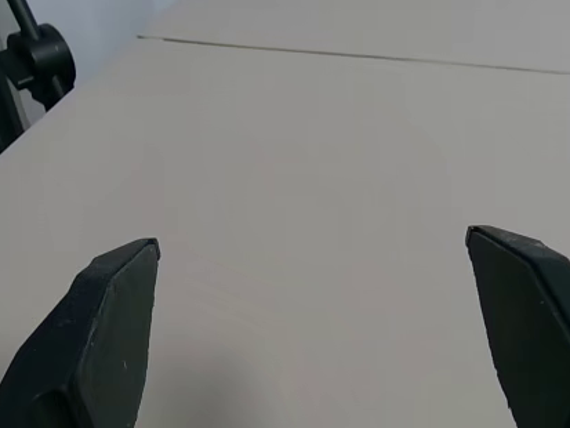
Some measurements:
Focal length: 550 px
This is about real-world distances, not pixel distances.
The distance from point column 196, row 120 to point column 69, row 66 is 15.6 cm.
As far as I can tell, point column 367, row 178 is 32.3 cm from the camera.
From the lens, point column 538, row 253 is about 10.2 cm away.
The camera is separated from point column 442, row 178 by 32.5 cm.
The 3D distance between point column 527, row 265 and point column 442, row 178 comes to 23.3 cm.
